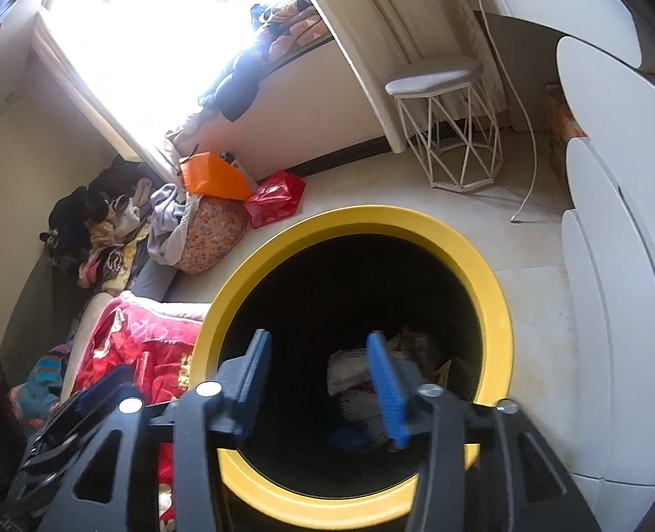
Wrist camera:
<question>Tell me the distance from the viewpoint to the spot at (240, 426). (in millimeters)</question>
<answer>About 65 millimeters.</answer>
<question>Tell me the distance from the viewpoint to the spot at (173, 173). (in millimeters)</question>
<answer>1566 millimeters.</answer>
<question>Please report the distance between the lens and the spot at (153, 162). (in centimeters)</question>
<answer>That's 145.9 centimeters.</answer>
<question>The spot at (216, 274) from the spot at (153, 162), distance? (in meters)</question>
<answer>0.924 meters or so.</answer>
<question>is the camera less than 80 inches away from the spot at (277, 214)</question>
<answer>Yes.</answer>
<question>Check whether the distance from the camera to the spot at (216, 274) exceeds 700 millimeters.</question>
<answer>Yes.</answer>
